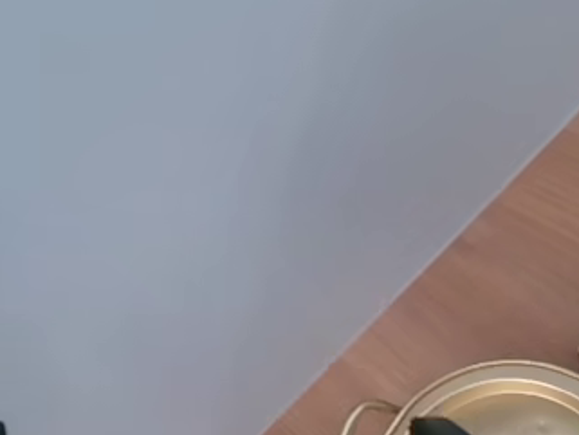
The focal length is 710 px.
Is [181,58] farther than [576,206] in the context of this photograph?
No

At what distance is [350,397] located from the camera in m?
0.55

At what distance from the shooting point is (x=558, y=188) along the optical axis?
56.0 centimetres

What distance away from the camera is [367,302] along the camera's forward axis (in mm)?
559

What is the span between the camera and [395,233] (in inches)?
21.07

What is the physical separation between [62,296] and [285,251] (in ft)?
0.51

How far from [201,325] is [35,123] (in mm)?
186

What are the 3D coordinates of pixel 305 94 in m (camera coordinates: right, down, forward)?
(0.009, -0.072, 0.426)

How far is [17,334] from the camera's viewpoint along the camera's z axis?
0.39 meters

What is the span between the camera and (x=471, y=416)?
1.385 feet

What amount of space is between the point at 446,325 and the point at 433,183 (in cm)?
11.1

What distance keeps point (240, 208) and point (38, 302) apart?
13.3cm

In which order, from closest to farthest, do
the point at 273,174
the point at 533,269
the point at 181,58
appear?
the point at 181,58, the point at 273,174, the point at 533,269

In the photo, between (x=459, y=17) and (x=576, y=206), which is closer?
(x=459, y=17)

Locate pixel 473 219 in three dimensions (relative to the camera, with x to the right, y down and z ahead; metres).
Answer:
(0.151, 0.002, 0.582)

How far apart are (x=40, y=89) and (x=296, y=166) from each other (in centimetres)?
17.0

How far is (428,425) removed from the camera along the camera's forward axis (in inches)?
4.22

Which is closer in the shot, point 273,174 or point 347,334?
point 273,174

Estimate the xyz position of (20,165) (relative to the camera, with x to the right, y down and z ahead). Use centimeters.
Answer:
(-13.3, -2.5, 34.7)

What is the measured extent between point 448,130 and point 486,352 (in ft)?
0.54

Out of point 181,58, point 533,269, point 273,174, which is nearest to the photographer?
point 181,58

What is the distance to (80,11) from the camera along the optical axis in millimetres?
329

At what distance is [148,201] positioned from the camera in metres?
0.40
